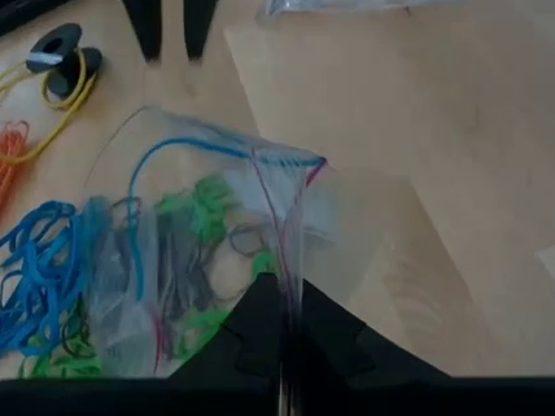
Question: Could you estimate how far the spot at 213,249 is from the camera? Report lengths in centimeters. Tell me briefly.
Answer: The depth of the spot at 213,249 is 30.0 centimeters.

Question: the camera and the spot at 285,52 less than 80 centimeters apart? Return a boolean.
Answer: true

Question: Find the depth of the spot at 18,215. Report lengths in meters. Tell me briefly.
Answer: From where the picture was taken, the spot at 18,215 is about 0.372 meters away.

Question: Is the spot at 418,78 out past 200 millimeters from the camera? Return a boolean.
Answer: true

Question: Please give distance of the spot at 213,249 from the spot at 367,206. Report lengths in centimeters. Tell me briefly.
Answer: A string stretched from the spot at 213,249 to the spot at 367,206 would measure 11.2 centimeters.

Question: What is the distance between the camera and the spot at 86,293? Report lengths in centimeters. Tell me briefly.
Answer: Along the camera's viewing axis, the spot at 86,293 is 30.4 centimeters out.

